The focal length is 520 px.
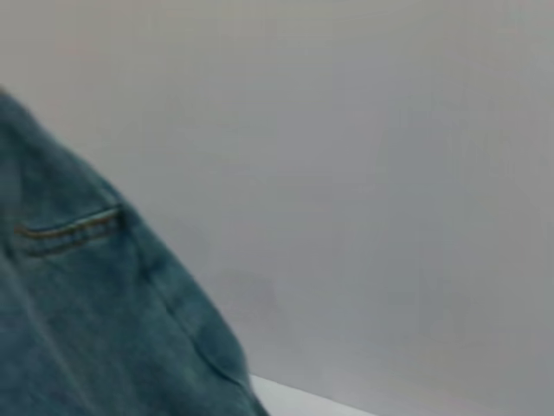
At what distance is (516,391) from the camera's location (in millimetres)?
326

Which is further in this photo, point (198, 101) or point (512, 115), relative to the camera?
point (198, 101)

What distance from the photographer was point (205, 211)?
0.380 m

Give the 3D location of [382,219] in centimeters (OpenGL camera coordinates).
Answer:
(6.1, -0.6, -32.5)

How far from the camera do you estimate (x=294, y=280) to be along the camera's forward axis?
1.206ft

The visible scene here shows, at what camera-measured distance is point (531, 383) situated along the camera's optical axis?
32.0 cm

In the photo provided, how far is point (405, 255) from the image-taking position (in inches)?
12.83

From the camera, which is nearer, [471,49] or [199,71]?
[471,49]

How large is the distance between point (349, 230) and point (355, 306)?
55 mm

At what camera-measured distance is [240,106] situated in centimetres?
34.1

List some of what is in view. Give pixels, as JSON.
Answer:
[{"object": "denim", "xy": [96, 329]}]

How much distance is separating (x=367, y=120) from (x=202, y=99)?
0.374 feet

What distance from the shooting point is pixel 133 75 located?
368mm

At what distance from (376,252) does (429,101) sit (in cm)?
10.0

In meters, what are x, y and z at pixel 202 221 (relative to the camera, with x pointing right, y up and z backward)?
(-0.059, -0.009, -0.384)

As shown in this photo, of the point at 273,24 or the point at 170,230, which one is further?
the point at 170,230

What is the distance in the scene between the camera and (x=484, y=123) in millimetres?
282

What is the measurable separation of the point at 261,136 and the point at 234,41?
0.061 metres
